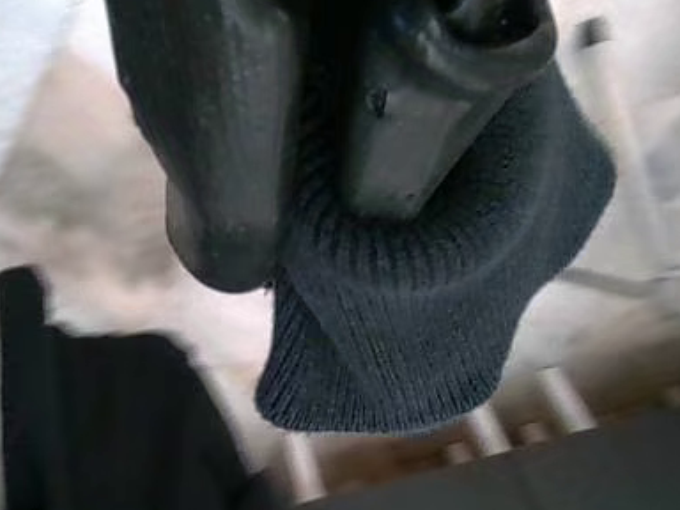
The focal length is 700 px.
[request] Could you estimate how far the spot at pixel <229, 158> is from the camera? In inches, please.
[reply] I'd estimate 2.6 inches.
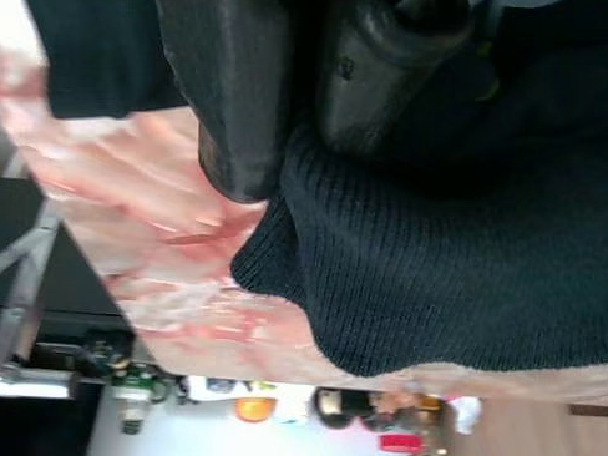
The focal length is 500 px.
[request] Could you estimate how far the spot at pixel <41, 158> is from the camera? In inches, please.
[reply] I'd estimate 8.9 inches.
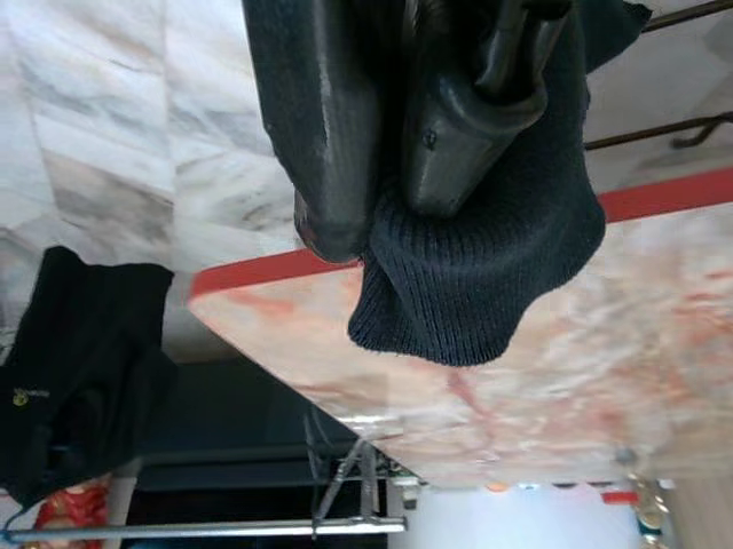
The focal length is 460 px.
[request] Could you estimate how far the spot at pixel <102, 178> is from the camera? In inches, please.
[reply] I'd estimate 45.6 inches.
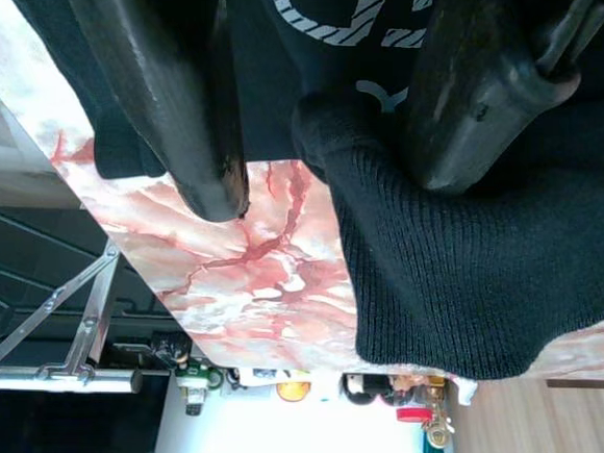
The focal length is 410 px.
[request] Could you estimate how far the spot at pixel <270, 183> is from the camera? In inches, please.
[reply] I'd estimate 9.3 inches.
